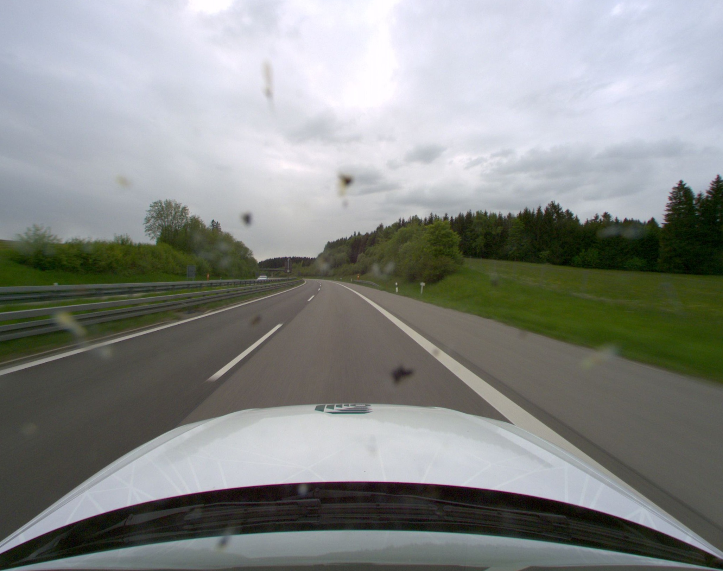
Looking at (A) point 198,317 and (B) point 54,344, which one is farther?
(A) point 198,317

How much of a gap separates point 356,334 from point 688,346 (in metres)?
6.30

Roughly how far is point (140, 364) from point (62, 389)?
4.77 feet

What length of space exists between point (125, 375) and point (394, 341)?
5338 mm

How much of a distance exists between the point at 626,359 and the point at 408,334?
4.25 metres

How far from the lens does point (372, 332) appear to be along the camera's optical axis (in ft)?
30.8

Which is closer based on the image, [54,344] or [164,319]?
[54,344]

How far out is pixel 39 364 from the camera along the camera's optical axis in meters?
6.05

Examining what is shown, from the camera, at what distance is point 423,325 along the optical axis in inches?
413

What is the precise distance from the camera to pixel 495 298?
19.3m

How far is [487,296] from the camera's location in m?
20.8

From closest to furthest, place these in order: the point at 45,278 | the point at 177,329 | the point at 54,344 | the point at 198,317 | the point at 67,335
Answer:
the point at 54,344, the point at 67,335, the point at 177,329, the point at 198,317, the point at 45,278

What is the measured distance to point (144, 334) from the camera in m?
9.59

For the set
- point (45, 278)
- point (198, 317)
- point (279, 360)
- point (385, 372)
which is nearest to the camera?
point (385, 372)

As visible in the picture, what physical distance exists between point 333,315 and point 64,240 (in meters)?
43.4

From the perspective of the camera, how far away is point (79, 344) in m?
7.78

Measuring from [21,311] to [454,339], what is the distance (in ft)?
36.5

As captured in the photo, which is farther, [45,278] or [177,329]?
[45,278]

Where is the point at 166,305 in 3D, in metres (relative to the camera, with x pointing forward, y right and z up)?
(12.52, -7.45, -0.76)

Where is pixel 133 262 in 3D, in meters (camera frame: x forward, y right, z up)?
(55.06, -38.76, 3.90)

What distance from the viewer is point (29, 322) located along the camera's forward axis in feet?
22.5

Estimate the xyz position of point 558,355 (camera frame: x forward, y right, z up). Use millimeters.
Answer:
(6573, 3586, -1262)

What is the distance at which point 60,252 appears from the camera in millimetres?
38385
